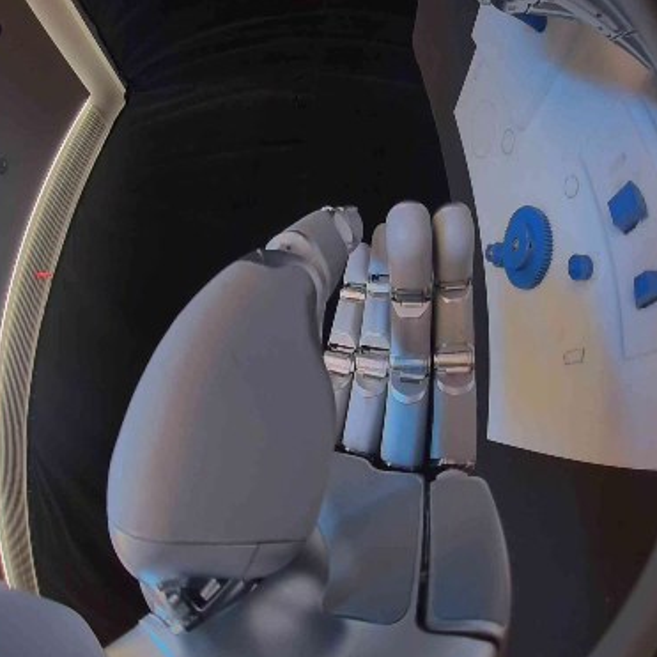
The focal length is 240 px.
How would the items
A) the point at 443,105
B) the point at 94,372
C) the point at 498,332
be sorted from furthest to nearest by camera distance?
the point at 94,372 → the point at 443,105 → the point at 498,332

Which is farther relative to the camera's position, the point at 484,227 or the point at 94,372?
the point at 94,372

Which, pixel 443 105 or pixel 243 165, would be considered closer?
pixel 443 105

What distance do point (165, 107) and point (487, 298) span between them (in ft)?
4.603

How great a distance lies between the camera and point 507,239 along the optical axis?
0.190 metres

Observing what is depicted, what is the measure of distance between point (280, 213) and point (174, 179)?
0.484 meters

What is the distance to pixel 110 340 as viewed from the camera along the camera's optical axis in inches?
26.82

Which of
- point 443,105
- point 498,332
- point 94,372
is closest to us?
point 498,332

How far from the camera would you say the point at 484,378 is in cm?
25.8

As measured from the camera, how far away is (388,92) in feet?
2.447

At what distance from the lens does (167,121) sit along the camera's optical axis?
0.780 meters

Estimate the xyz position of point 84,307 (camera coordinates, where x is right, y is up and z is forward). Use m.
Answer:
(-1.081, 0.056, 0.708)

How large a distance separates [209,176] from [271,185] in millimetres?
253

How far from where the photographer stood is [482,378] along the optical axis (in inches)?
10.38

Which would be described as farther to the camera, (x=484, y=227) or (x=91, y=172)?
(x=91, y=172)

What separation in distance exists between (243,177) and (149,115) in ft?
2.511

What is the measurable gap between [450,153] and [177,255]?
0.810 m

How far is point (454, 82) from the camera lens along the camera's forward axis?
0.284 metres

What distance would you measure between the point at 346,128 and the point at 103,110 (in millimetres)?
1626

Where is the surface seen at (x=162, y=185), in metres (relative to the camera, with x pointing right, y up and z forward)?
(-0.658, 0.460, 0.737)

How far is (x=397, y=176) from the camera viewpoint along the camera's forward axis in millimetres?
707

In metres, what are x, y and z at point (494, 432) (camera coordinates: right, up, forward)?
(0.182, -0.091, 0.220)

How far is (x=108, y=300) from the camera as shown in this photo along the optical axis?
2.298 ft
